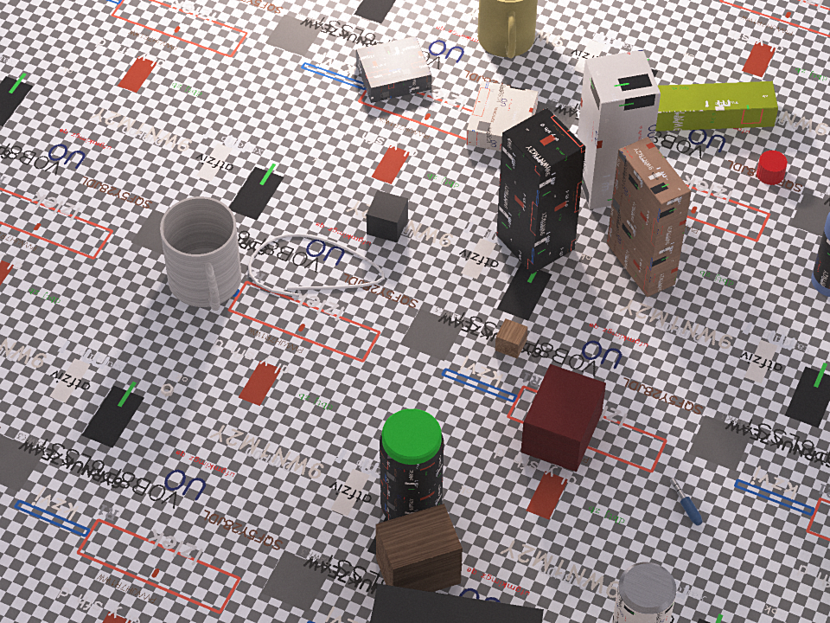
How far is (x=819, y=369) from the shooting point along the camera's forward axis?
2.504 metres

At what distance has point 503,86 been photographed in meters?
2.720

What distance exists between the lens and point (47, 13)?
2831 millimetres

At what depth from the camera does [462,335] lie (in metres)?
2.530

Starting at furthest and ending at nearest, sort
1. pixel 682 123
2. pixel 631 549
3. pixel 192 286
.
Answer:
pixel 682 123
pixel 192 286
pixel 631 549

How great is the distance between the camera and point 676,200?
242.5 centimetres

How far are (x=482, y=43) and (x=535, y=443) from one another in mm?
634

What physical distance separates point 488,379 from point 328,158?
1.272 ft

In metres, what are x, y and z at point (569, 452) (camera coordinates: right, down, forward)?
(0.174, 0.158, 2.392)

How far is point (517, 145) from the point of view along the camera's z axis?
2.444 meters

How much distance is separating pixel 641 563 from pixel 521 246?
694mm

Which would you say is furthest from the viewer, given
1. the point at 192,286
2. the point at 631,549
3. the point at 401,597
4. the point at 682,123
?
the point at 682,123

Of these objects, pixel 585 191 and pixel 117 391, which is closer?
pixel 117 391

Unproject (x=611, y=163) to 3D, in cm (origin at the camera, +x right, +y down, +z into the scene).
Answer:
(23.9, -17.9, 257.6)

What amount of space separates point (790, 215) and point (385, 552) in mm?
722

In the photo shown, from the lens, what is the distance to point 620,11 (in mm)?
2837

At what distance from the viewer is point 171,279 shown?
2.535 m

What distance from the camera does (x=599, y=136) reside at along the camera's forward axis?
252.7 centimetres

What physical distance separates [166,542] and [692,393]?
0.633m

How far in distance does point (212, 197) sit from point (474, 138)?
0.339 metres

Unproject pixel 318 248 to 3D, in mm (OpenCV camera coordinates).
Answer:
(-118, -77, 2604)

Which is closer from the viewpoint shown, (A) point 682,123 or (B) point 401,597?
(B) point 401,597

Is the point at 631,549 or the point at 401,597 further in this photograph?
the point at 631,549
